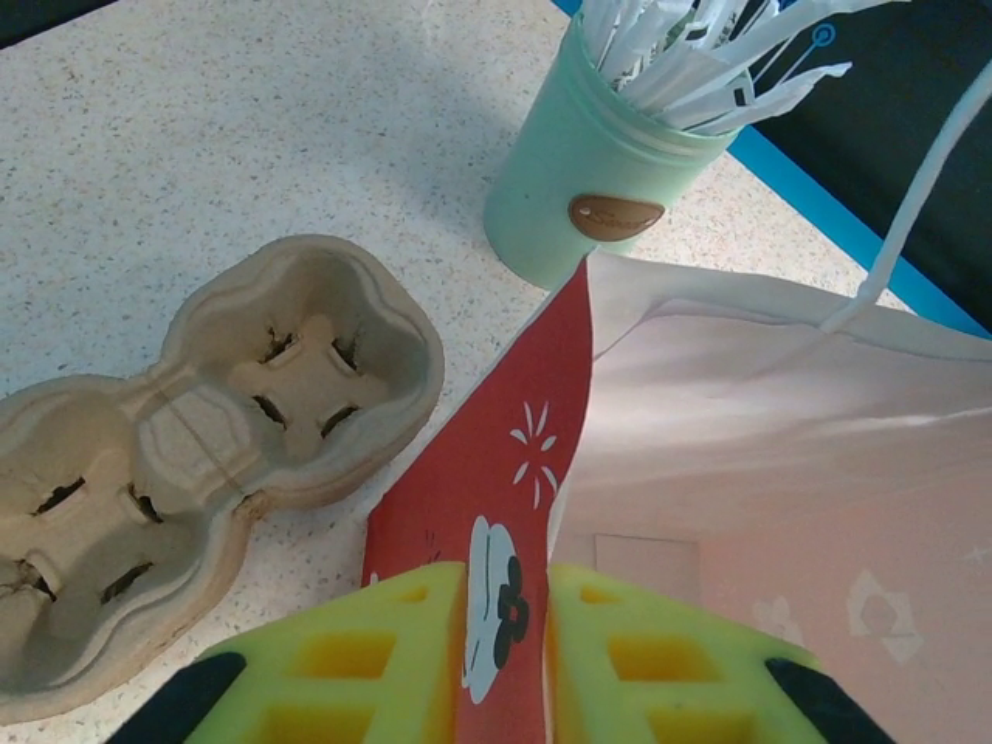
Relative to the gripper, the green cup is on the right.
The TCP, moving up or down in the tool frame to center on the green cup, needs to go 0.022 m up.
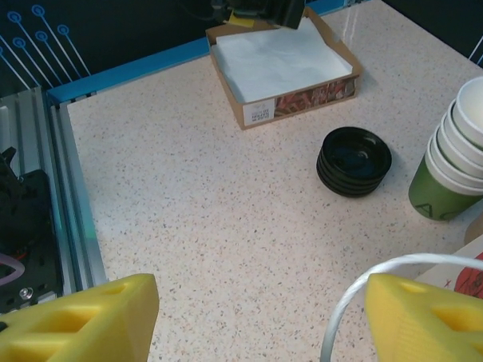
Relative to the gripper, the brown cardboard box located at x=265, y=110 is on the right.
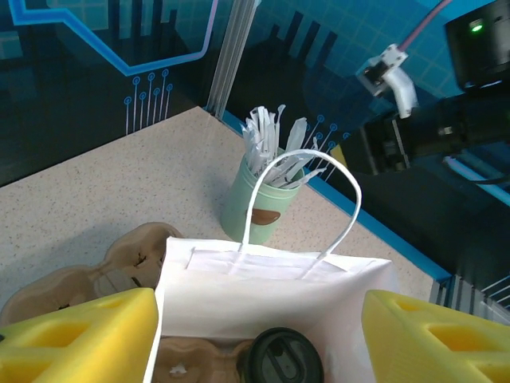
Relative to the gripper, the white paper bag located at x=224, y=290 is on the left.
